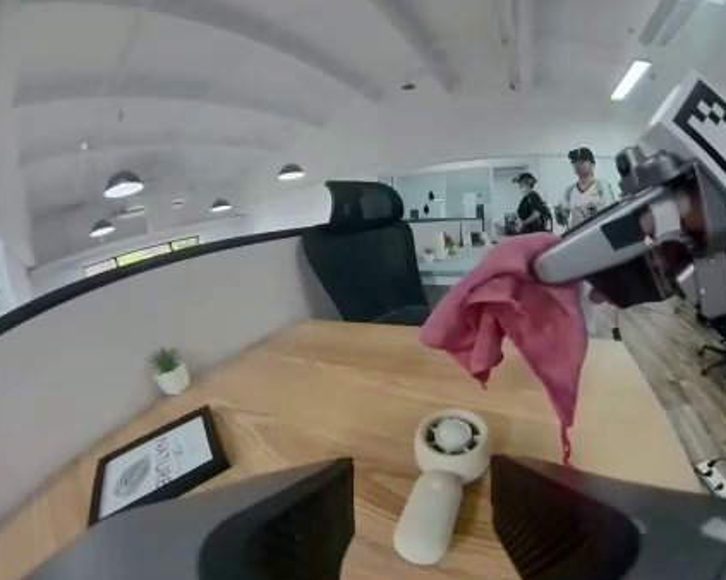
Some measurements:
The offset in depth of pixel <297, 217> relative to the cloth at <514, 320> is 612.7 cm.
The offset in depth of the small white handheld fan at <436, 488> relative to pixel <318, 479> is 8.7 cm.
The offset in depth of pixel <349, 227> relative to pixel <544, 498> is 86.8 cm.
The offset in depth of pixel <350, 165> relative to pixel <345, 292> is 460.9 cm.
Measured from the camera, pixel <263, 421> is 34.3 cm away.
The straight-line distance between the cloth at <514, 320> and the small white handheld fan at <436, 488> is 14.3 cm.
